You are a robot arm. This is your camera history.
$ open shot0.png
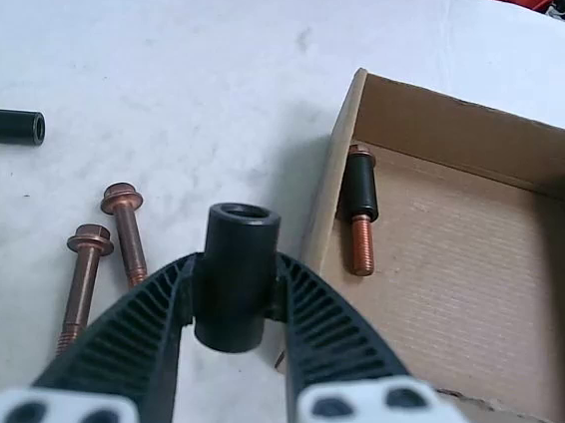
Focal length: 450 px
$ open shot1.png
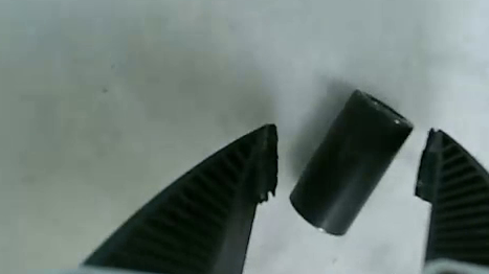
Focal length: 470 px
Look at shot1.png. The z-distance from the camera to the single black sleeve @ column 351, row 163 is 119 mm.
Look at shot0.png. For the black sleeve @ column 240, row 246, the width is 23 mm.
